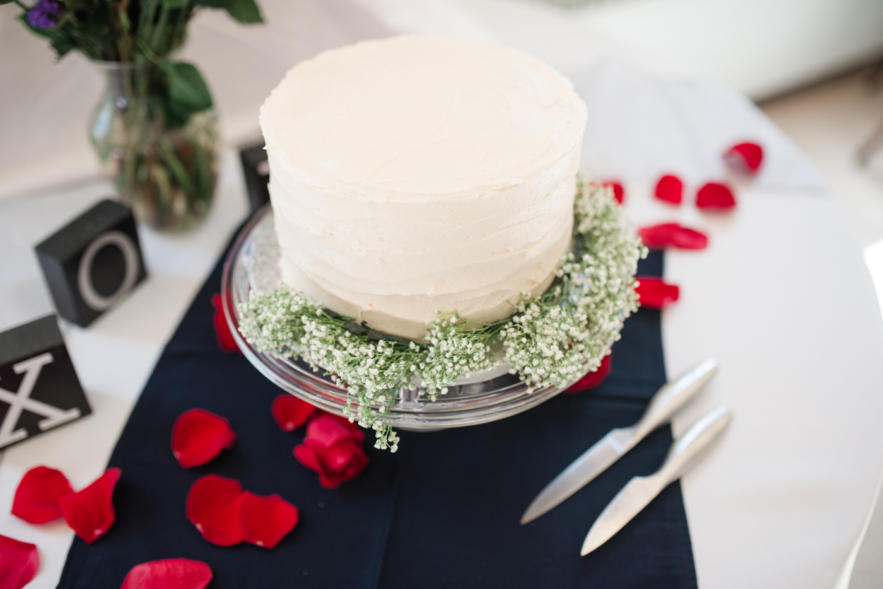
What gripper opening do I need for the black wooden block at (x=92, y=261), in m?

Roughly 0.084 meters.

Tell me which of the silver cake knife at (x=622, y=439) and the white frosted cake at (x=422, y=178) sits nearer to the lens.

The white frosted cake sits closer.

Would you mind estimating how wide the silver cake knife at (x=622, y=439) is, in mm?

Best guess: 19 millimeters.

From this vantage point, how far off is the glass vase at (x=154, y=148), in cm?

78.0 centimeters.

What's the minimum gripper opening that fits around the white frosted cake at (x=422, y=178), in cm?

Looks like 20.2 centimeters.

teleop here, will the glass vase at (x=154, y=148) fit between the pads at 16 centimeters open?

yep

